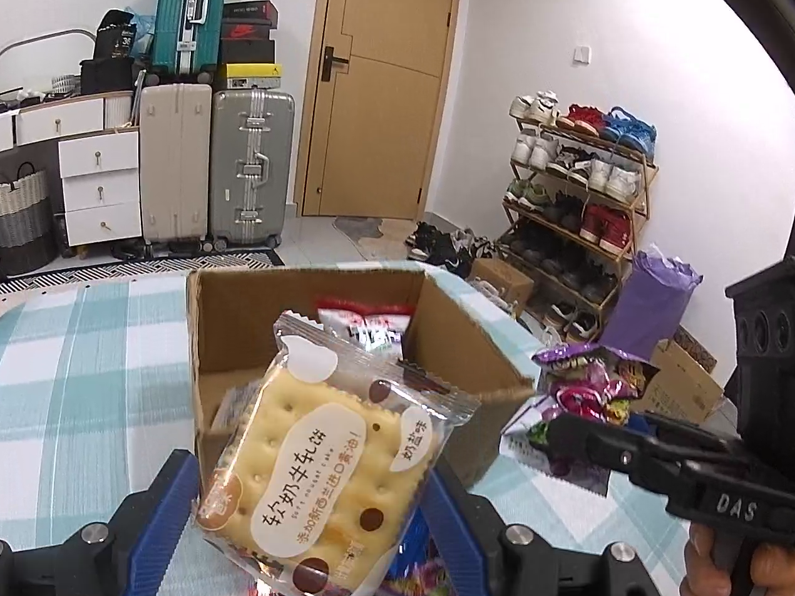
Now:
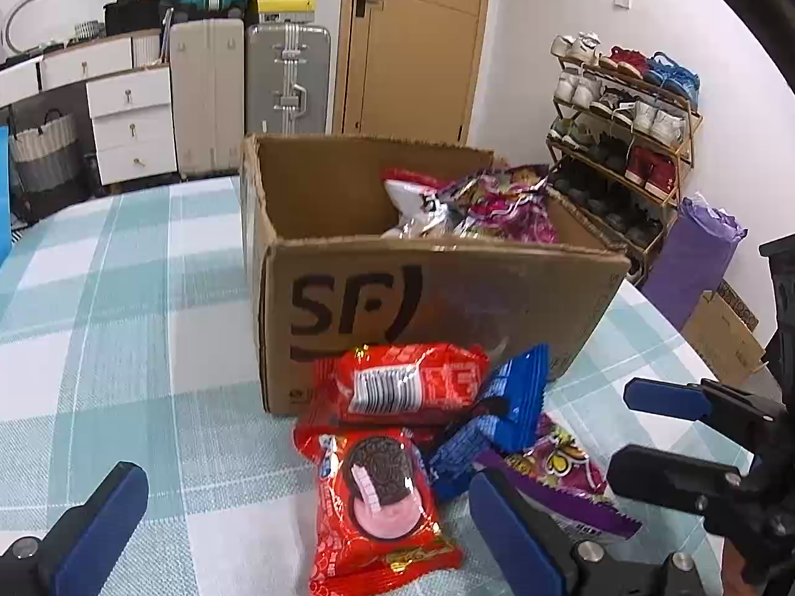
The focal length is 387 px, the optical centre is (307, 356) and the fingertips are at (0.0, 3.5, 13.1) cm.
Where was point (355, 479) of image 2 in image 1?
[274, 593]
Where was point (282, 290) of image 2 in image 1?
[211, 460]
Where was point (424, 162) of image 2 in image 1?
[355, 289]
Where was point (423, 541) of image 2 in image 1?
out of view
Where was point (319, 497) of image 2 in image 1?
out of view
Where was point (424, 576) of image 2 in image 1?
out of view
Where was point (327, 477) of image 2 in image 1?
[254, 589]
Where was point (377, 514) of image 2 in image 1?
out of view
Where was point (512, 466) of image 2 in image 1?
[400, 589]
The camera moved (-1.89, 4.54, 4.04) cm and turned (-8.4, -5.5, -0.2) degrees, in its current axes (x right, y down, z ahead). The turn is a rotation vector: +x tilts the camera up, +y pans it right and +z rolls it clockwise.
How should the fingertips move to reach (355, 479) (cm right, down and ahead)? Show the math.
Match in image 1: (274, 593)
Lens distortion: too large to triangulate
Depth ≈ 15.0 cm
Right of the camera ≈ 1.9 cm
Down from the camera ≈ 5.0 cm
From the fingertips = (right, down, depth) - fingertips = (1.9, 5.0, 15.0) - (0.0, 3.5, 13.1) = (1.9, 1.5, 1.9) cm
Between the fingers? no
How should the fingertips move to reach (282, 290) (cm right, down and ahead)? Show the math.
Match in image 1: (211, 460)
Lens distortion: small
Without the rotation = (211, 460) rotated by (8.4, 5.5, 0.2) degrees = (252, 399)
Disparity in y = 399 - 290 = 109 px
Pixels from centre = 399 - 356 = 43 px
Depth = (focal length * move down - pixels from centre * move ahead) / disparity = (387 * 4.54 - 43 * 4.04) / 109 = (1756.98 - 173.72) / 109 = 1583.26 / 109 = 14.5 cm
Right of the camera = (x - centre x) * depth / focal length = (282 - 307) * 14.5 / 387 = -0.9 cm
Down from the camera = (y - centre y) * depth / focal length = (290 - 356) * 14.5 / 387 = -2.5 cm
From the fingertips = (right, down, depth) - fingertips = (-0.9, -2.5, 14.5) - (0.0, 3.5, 13.1) = (-0.9, -6.0, 1.4) cm
Between the fingers? no
